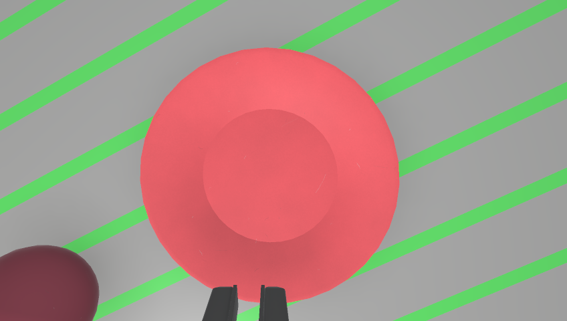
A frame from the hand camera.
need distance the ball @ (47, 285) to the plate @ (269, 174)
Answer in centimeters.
13.3
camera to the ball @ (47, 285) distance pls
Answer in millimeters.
181
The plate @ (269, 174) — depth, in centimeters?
21.1
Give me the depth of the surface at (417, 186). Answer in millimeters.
210
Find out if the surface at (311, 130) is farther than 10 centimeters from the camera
yes
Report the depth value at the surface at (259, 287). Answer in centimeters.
20.9
